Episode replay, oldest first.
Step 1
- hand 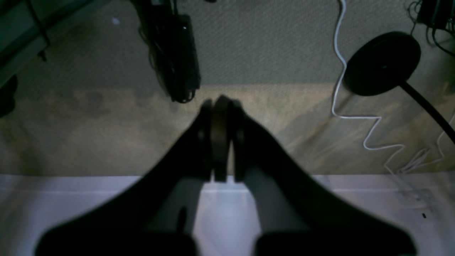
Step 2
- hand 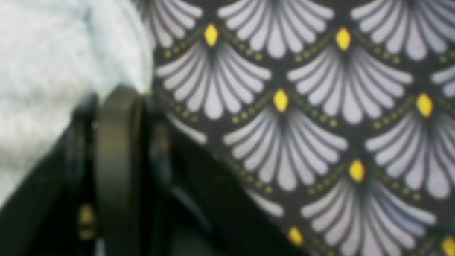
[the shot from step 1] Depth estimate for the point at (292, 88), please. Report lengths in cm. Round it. Around 34 centimetres.
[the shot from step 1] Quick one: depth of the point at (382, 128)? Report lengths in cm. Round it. 42 centimetres or so.
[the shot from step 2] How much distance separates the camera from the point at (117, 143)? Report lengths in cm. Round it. Maybe 9 centimetres.
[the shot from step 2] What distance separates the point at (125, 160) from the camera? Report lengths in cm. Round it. Around 9 centimetres.
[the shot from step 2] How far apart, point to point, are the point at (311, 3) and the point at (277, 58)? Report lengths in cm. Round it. That's roughly 2 centimetres.
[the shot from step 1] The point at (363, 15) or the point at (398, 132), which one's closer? The point at (363, 15), by the look of it.
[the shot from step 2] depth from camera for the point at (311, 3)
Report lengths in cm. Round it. 13 centimetres from the camera.
